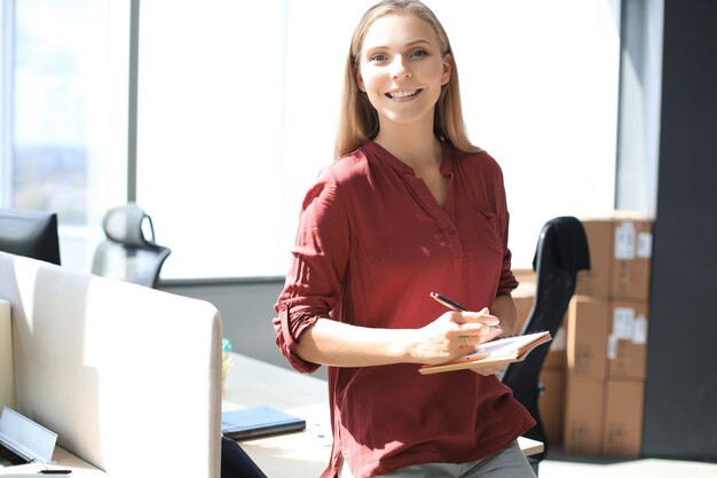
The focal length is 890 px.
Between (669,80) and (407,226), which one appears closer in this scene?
(407,226)

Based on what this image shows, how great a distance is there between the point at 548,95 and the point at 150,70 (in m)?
2.40

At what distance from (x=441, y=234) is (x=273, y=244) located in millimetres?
3336

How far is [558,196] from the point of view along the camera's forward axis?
5.42 metres

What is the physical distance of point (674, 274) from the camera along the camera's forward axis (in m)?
4.63

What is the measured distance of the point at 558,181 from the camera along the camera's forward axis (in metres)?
5.41

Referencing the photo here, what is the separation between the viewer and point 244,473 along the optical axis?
5.24 ft

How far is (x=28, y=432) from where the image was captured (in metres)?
1.69

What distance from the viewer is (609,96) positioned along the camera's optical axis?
17.4 ft

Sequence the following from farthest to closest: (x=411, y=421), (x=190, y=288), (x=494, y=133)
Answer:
(x=494, y=133)
(x=190, y=288)
(x=411, y=421)

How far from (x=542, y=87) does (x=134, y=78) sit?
2.44 metres

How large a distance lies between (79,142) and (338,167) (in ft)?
9.92

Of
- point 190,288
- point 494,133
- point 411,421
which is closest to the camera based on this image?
point 411,421

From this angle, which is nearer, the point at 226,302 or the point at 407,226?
the point at 407,226

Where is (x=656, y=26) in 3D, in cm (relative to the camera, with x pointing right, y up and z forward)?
(157, 112, 470)

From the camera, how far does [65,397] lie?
1.63 meters

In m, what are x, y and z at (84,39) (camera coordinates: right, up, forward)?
(-1.29, 0.94, 4.18)

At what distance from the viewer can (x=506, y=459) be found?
146 cm

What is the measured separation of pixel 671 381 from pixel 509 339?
359cm

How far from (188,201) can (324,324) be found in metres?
3.19

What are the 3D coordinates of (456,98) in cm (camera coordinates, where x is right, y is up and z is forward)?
(18, 26, 167)

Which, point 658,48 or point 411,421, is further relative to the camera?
point 658,48

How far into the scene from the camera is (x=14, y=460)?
1651 millimetres
